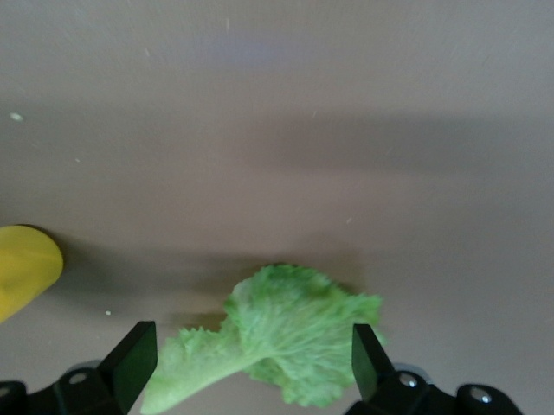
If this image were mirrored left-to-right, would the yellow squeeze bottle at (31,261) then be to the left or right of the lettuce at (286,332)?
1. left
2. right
2.
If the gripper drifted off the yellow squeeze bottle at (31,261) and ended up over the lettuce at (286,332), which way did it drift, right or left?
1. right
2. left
1.
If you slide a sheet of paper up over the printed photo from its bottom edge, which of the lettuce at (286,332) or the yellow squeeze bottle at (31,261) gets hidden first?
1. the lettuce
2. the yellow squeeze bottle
1.
